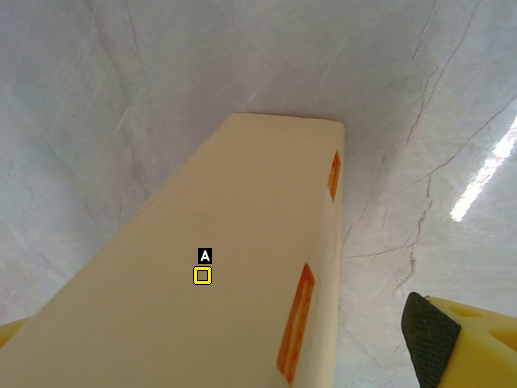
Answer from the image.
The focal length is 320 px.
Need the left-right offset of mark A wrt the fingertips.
Left: 1.1 cm.
